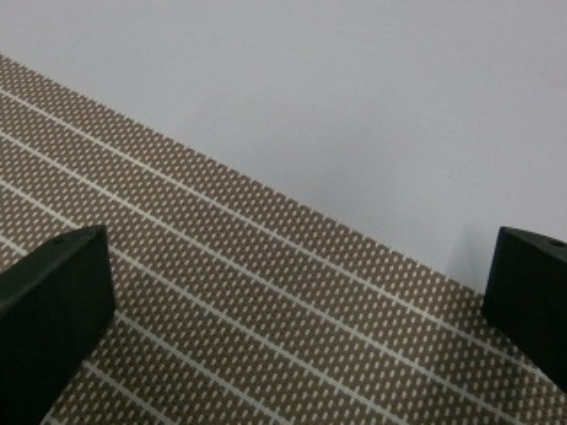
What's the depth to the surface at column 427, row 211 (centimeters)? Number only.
11.3

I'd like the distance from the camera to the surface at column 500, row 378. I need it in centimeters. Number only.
9.2

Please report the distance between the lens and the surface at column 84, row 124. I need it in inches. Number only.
4.7

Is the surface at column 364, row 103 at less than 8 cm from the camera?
no

